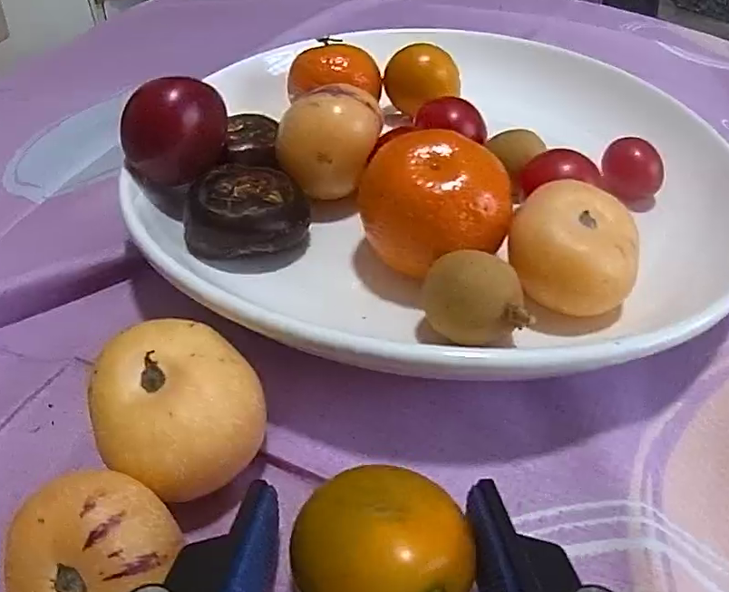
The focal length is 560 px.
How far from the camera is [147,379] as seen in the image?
0.12 m

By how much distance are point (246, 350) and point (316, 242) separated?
0.05 meters

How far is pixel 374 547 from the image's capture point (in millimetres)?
91

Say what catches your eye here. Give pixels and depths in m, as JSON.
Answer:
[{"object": "orange", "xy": [383, 550], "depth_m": 0.091}]

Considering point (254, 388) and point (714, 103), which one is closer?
point (254, 388)

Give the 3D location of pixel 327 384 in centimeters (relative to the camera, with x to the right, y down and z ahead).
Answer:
(-1.1, 2.6, 16.2)

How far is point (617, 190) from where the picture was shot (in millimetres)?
212

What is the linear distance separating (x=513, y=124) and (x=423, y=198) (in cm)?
14.0

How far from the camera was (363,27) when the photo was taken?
438mm

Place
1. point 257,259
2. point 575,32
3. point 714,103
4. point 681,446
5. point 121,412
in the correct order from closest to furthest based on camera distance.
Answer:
point 121,412
point 681,446
point 257,259
point 714,103
point 575,32

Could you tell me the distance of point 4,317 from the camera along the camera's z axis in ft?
0.63

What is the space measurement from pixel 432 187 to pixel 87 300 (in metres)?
0.14

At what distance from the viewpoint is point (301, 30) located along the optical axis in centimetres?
43.6

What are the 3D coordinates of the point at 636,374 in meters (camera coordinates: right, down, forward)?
(0.085, 0.023, 0.159)

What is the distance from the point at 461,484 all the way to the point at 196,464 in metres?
0.07

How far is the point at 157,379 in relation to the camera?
0.397ft

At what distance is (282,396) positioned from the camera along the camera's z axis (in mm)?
159

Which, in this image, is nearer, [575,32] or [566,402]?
[566,402]
